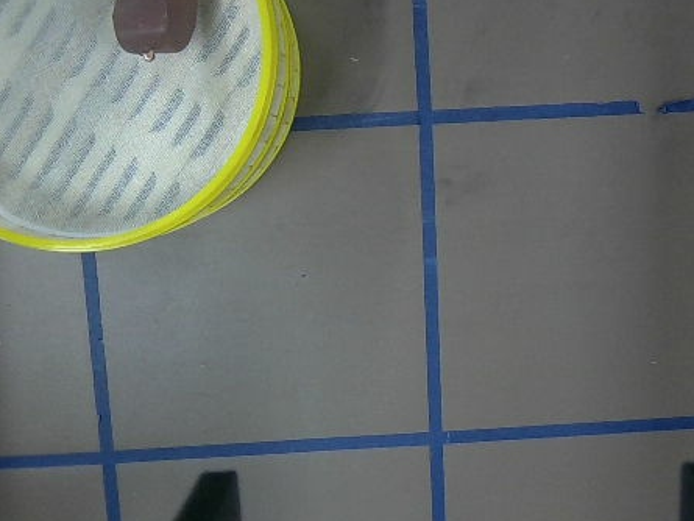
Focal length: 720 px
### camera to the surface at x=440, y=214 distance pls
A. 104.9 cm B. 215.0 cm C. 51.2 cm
C

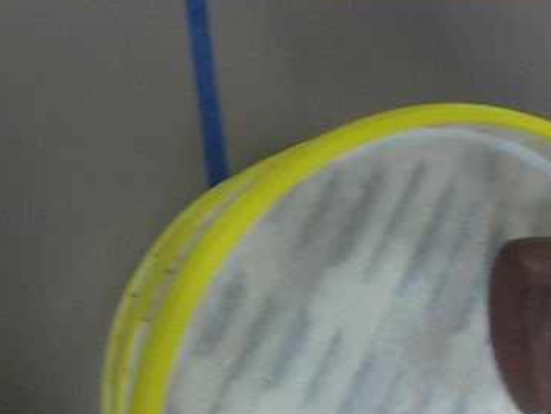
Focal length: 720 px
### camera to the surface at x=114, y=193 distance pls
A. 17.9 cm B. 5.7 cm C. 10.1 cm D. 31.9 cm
D

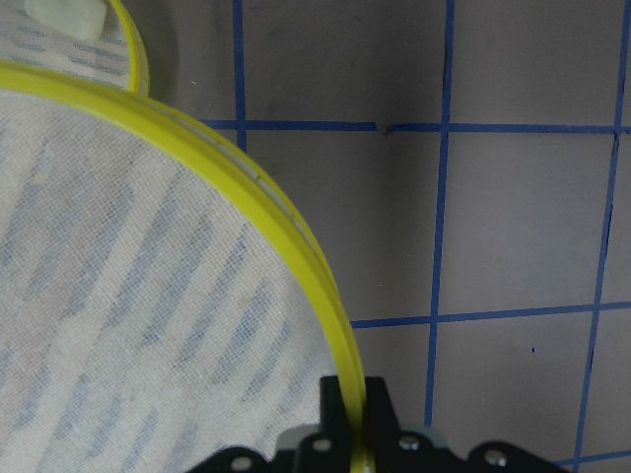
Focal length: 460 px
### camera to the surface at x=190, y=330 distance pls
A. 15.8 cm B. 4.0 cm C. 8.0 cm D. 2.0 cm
A

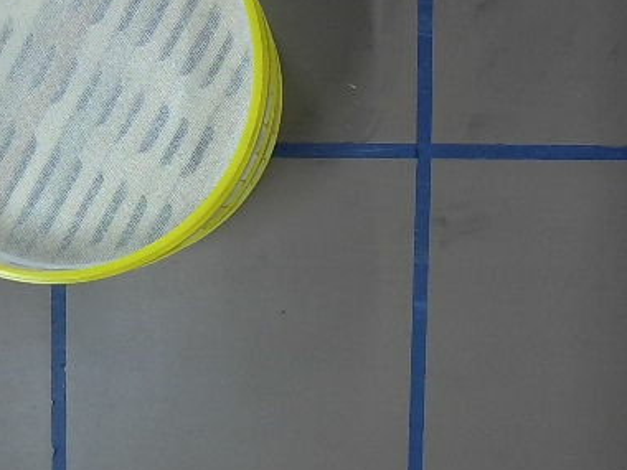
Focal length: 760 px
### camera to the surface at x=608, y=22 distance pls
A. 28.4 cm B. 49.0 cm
B

